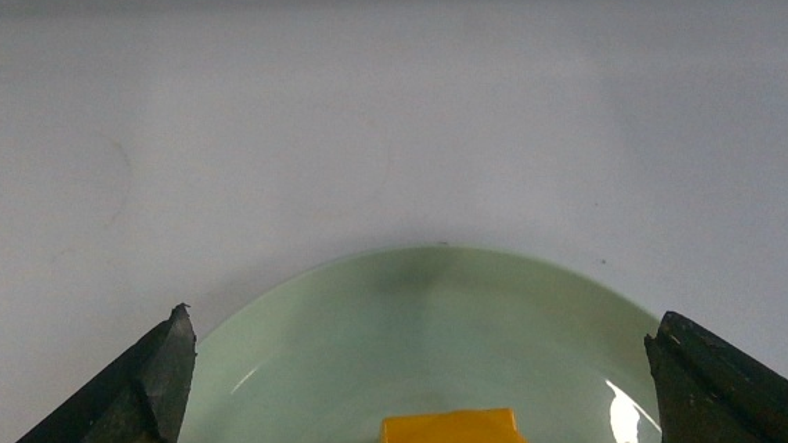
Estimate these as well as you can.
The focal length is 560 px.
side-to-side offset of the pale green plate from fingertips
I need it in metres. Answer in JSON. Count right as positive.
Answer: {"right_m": -0.008}
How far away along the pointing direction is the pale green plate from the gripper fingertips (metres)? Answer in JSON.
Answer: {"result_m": 0.050}
